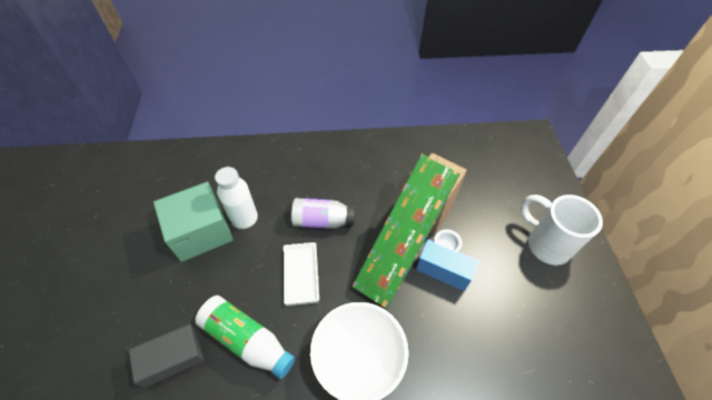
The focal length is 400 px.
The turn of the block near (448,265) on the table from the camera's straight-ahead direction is 65 deg.
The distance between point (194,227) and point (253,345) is 18.8 cm.
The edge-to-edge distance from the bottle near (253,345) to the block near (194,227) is 9.2 cm.
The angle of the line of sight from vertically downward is 34 deg.
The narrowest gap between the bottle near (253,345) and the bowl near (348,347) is 2.7 cm.
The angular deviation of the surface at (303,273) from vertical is 90 deg.
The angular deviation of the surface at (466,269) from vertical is 89 deg.
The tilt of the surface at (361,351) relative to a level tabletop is 0 deg.
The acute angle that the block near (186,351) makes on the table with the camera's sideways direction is 25 deg.
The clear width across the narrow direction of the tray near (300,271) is 4.4 cm.
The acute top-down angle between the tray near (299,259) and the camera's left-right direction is 84 deg.
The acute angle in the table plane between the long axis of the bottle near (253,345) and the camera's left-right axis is 33 deg.
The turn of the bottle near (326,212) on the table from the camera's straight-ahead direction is 87 deg.
